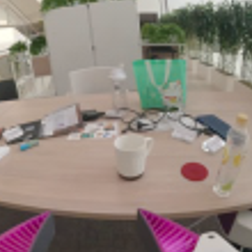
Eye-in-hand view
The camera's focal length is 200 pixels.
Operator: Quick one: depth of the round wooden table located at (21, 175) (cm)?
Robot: About 58.8 centimetres.
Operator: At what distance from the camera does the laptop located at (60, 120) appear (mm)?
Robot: About 925 millimetres.
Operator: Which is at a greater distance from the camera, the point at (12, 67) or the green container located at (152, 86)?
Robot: The point at (12, 67).
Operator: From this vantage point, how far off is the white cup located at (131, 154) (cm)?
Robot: About 52.4 centimetres.
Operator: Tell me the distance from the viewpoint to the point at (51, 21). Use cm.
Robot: About 287.4 centimetres.
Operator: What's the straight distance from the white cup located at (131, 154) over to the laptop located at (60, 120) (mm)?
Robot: About 528 millimetres.
